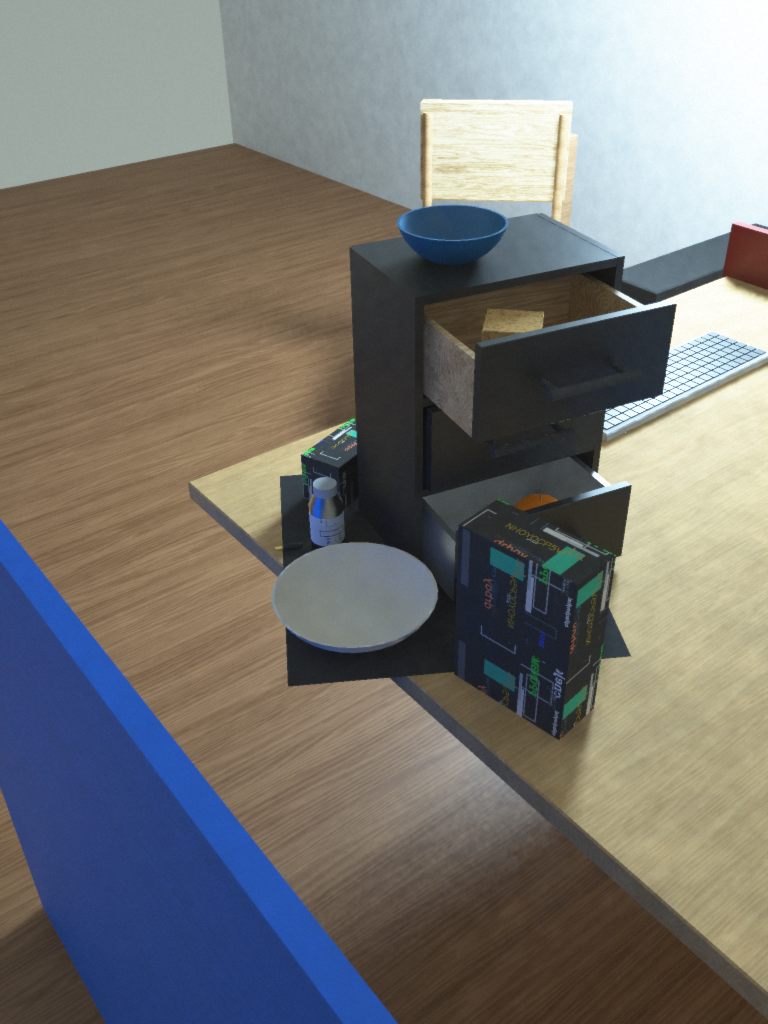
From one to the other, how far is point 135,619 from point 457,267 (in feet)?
4.684

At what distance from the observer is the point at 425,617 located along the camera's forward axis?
43.64 inches

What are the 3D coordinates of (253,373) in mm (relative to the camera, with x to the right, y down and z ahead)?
(-433, -459, 3273)

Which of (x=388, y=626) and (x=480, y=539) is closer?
(x=480, y=539)

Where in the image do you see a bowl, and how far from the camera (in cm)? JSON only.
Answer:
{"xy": [452, 228], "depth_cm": 114.9}

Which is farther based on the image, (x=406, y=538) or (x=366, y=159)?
(x=366, y=159)

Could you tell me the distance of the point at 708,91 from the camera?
10.598 feet

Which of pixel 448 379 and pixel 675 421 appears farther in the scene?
pixel 675 421

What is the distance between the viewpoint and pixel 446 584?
3.892 feet

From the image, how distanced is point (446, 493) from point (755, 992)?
0.687 meters

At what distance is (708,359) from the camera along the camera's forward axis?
1.689 meters

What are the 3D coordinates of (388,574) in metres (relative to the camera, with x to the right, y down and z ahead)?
(0.006, 0.077, 1.214)

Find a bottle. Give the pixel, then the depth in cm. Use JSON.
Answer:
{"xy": [326, 514], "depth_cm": 124.0}

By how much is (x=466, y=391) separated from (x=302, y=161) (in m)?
4.611

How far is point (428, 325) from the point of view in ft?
3.440

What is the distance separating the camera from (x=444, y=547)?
3.815 feet

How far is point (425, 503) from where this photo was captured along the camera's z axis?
1196mm

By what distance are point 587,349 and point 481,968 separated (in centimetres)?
103.6

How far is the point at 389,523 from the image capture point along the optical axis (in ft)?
4.146
